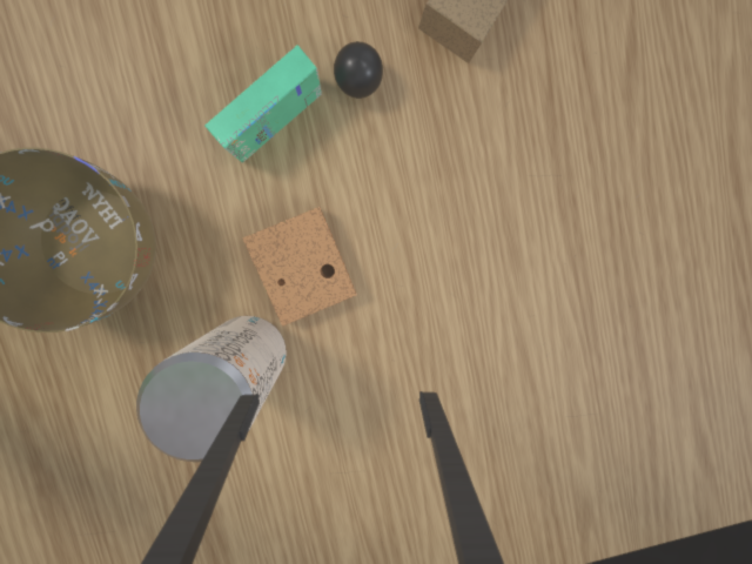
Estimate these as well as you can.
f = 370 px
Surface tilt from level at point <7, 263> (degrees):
67°
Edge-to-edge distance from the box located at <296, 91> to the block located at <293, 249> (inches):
2.4 in
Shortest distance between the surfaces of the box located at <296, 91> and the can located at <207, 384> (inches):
5.1 in
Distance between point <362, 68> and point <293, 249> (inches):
5.8 in
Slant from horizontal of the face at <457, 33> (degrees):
89°
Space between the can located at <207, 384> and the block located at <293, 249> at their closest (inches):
0.4 in
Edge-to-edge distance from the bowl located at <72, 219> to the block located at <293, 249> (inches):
2.5 in
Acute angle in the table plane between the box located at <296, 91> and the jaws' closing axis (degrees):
41°
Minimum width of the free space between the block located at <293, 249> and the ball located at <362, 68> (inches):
3.6 in
